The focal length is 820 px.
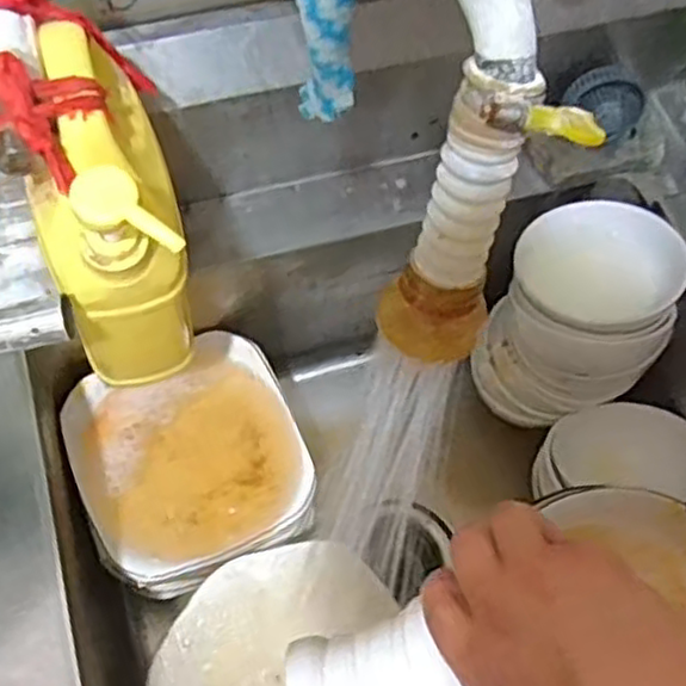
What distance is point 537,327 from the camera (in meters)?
0.64

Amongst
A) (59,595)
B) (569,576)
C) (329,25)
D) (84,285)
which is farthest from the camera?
(59,595)

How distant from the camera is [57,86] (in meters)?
0.39

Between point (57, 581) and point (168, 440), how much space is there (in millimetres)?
206

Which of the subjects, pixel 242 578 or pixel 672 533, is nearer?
pixel 672 533

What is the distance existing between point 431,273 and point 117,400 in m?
0.43

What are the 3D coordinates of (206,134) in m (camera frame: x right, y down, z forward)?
(-0.095, -0.146, 0.567)

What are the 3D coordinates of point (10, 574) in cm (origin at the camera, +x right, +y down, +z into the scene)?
(-20.8, 14.5, 50.8)

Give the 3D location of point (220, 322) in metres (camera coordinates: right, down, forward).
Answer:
(-0.106, -0.018, 0.705)

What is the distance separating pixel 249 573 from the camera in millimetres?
655

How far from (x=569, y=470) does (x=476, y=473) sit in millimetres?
114

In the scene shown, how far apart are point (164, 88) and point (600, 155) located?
0.35 m

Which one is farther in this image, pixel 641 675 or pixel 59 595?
pixel 59 595

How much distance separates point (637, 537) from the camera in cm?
60.0

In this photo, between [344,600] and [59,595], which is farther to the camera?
[344,600]

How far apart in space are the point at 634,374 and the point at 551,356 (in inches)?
2.51

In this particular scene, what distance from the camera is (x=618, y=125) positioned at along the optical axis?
65.1 centimetres

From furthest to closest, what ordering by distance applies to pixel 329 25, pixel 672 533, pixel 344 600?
1. pixel 344 600
2. pixel 672 533
3. pixel 329 25

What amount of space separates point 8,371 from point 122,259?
209mm

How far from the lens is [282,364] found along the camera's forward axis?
834mm

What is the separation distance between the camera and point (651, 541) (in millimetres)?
592

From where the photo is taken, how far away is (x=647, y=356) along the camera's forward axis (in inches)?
24.90

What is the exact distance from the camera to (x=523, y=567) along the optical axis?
1.085 feet
